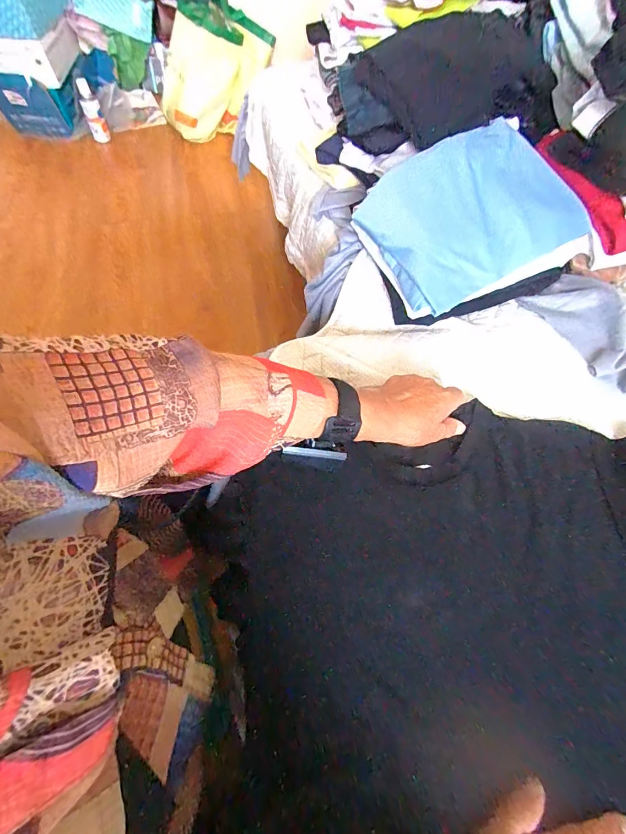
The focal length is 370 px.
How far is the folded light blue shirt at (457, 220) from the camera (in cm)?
49.4
